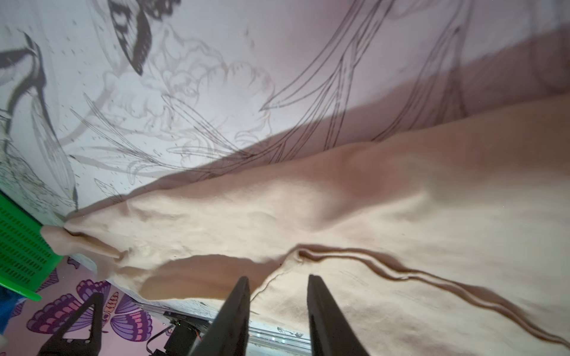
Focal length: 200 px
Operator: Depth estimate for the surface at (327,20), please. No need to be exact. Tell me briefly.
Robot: It's roughly 74 mm from the lens.
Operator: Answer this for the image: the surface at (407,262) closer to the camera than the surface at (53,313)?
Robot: Yes
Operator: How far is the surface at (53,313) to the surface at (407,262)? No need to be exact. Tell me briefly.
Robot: 894 mm
